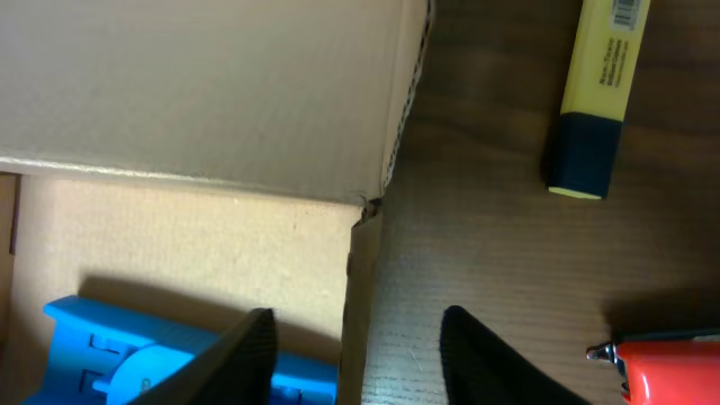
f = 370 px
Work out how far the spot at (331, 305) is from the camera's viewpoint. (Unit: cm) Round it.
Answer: 18 centimetres
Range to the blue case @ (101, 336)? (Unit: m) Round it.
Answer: 0.16 metres
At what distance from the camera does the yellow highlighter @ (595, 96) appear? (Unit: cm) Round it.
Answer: 15 centimetres
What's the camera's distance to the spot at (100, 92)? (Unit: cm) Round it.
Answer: 10 centimetres
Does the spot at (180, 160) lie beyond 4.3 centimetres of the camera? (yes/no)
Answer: yes
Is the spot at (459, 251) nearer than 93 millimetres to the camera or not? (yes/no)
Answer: no
